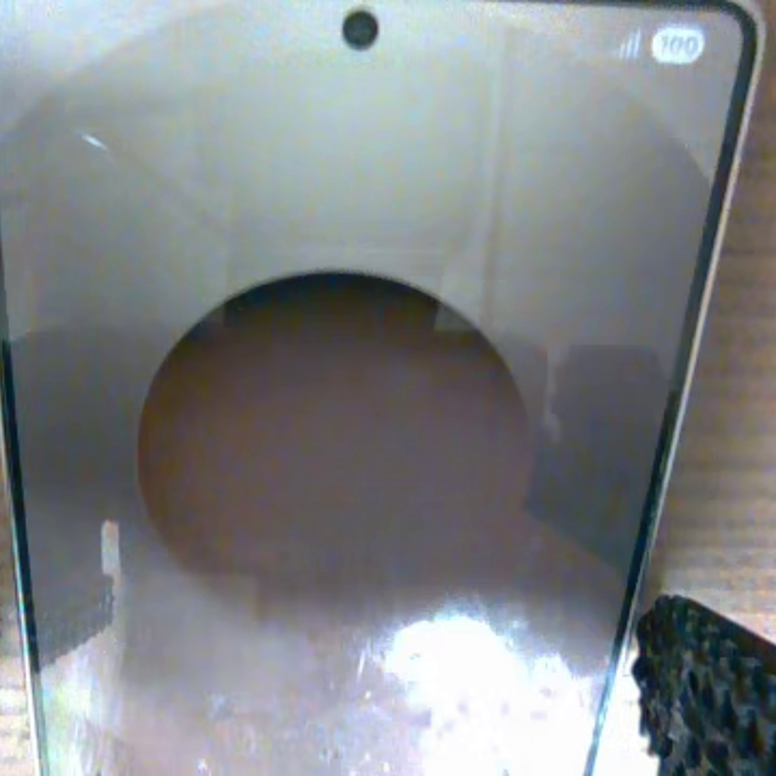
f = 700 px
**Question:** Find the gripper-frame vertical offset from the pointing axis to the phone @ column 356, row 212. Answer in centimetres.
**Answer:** up: 5.6 cm

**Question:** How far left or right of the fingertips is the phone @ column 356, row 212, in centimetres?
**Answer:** right: 0.6 cm

